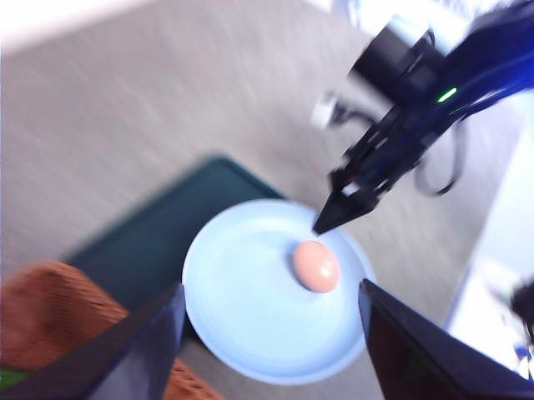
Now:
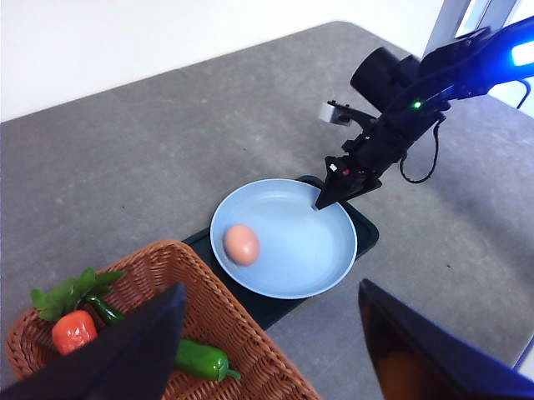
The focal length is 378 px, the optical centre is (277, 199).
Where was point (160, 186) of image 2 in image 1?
[36, 188]
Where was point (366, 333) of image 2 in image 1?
on the gripper
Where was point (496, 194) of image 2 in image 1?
hidden
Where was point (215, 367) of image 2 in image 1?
out of view
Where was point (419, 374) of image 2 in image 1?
on the gripper
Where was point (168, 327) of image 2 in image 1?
on the gripper
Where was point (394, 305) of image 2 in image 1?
on the gripper
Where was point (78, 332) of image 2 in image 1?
out of view
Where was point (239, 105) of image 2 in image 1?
[130, 78]
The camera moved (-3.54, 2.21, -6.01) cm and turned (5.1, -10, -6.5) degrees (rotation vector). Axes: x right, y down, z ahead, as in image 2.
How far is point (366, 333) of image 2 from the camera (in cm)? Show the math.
Match in image 1: it moves with the camera, so can't triangulate
Depth ≈ 11.6 cm
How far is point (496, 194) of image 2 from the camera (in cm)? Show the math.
Match in image 1: hidden, so can't triangulate
Depth ≈ 68.2 cm
